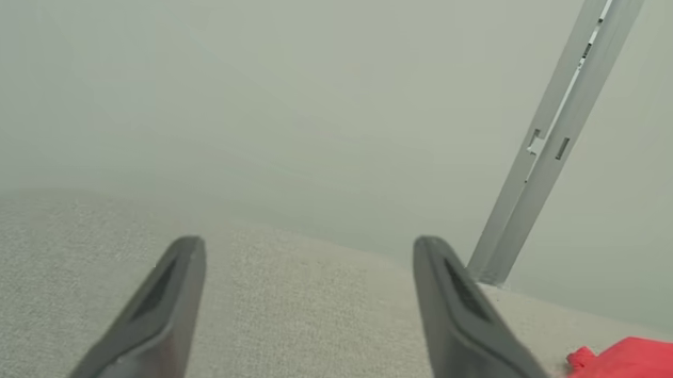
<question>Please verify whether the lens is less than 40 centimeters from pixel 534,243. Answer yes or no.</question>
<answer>no</answer>
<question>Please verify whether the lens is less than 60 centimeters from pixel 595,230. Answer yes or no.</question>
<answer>no</answer>
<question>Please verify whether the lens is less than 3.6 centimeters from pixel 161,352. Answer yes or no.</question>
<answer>no</answer>
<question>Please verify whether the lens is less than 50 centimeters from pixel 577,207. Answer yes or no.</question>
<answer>no</answer>
